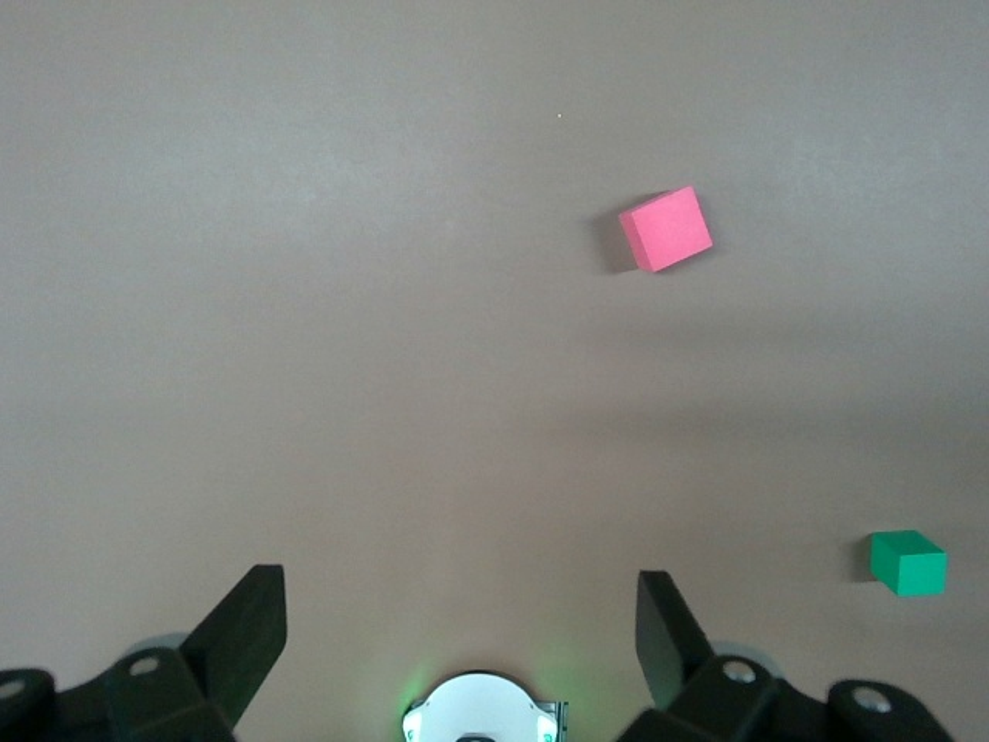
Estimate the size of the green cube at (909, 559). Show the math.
Physical size ~ 7.1 cm
Opposite edges: (909, 530), (909, 595)
Size in the image = 595 - 530 = 65 px
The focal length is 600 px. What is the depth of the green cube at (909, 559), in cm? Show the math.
Distance from the camera = focal length * physical size / size in the image = 600 * 7.1 / 65 = 65.5 cm
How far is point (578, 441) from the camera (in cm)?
65.3
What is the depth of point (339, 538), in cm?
68.2
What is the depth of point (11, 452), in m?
0.662
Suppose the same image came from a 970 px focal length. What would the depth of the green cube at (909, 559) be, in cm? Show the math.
Distance from the camera = focal length * physical size / size in the image = 970 * 7.1 / 65 = 106.0 cm
